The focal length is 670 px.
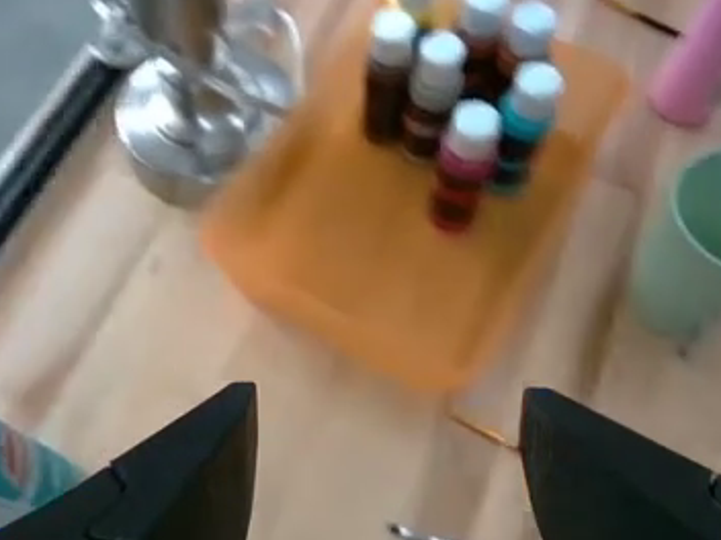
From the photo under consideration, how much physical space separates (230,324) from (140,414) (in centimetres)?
8.1

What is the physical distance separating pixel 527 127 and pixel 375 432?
0.688 feet

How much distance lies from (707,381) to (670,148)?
184 millimetres

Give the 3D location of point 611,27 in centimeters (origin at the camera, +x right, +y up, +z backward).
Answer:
(20.5, 19.9, -56.7)

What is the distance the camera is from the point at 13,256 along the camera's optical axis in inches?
17.75

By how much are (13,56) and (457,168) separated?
1.682m

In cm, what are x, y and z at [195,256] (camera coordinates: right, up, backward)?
(-11.5, 0.9, -45.6)

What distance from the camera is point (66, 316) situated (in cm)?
43.2

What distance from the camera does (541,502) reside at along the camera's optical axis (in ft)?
0.316

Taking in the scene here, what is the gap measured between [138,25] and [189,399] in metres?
0.224

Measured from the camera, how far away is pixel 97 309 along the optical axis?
0.435 m

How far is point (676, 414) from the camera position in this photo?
414mm

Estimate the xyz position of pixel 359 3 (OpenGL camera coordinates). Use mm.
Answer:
(-2, 225, -574)

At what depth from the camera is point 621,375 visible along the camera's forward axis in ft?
1.393

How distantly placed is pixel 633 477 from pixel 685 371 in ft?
1.300

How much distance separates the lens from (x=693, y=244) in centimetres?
34.8

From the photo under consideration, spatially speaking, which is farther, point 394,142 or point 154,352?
point 394,142

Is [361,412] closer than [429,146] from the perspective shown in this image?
Yes

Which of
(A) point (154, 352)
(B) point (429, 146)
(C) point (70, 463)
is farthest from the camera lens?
(B) point (429, 146)

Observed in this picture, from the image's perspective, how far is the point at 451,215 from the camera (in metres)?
0.453

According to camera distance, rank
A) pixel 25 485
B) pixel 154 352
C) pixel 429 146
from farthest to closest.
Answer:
pixel 429 146 > pixel 154 352 > pixel 25 485

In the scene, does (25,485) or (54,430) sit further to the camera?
(54,430)

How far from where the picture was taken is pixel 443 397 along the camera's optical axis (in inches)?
16.31
